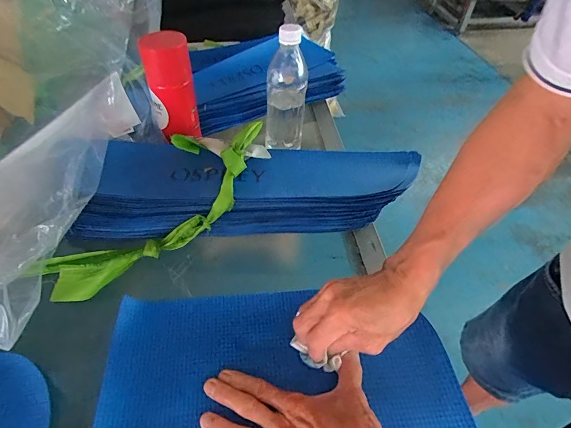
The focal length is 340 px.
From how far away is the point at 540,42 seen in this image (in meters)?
0.30

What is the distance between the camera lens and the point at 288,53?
0.46 meters

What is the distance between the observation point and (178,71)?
44.8 cm

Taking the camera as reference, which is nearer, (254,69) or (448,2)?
(254,69)

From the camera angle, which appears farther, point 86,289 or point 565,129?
point 86,289

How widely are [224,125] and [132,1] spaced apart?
0.785ft

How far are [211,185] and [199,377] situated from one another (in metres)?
0.22

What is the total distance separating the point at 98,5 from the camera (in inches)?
20.27

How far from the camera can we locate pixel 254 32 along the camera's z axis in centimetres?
84.6

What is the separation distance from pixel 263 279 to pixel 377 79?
159.1 centimetres

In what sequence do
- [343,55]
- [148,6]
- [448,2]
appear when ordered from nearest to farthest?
[148,6] → [343,55] → [448,2]

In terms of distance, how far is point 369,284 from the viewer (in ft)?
1.11

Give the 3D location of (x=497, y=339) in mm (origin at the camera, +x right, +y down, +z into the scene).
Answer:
(341, 204, 587)

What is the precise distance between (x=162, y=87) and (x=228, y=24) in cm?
44.5

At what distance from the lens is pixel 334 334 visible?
1.061 feet

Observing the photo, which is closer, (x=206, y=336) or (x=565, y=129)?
(x=565, y=129)

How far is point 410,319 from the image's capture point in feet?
1.08

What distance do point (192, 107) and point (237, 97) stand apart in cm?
16.6

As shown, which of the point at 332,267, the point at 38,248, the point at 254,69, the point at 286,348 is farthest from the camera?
the point at 332,267

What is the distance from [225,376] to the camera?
0.34 metres

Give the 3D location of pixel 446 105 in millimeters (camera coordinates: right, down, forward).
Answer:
(886, -605, 1994)

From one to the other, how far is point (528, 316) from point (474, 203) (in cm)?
29.6

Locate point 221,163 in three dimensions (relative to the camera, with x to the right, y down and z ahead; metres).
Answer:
(-0.087, -0.067, 0.456)
